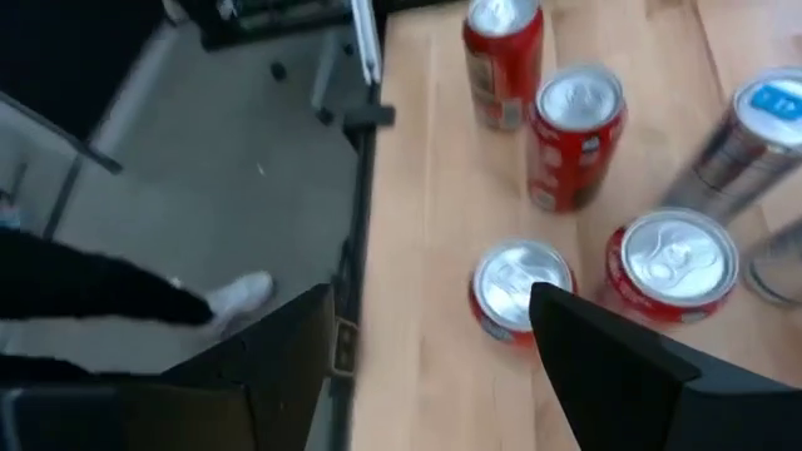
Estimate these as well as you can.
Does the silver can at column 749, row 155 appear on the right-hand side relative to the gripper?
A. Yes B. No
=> A
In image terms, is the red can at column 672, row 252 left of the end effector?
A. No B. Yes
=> A
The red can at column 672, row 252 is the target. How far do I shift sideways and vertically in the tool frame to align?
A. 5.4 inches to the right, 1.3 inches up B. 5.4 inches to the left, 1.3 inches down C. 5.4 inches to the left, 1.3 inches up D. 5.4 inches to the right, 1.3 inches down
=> D
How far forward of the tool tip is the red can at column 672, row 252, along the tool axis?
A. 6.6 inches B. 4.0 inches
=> B
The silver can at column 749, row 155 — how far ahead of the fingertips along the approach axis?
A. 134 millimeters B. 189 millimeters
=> A
